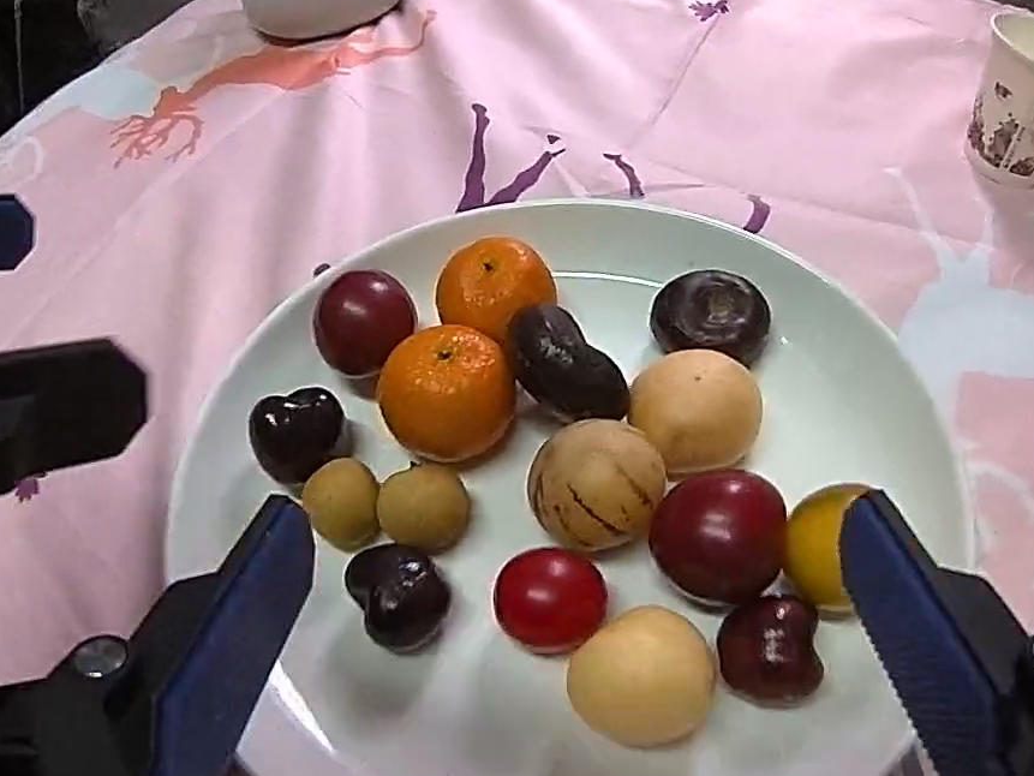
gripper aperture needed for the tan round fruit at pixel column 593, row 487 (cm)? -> 3.8cm
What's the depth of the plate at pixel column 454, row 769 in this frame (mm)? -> 177mm
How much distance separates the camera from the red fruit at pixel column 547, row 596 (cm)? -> 19.0cm
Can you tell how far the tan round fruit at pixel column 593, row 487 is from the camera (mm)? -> 205mm
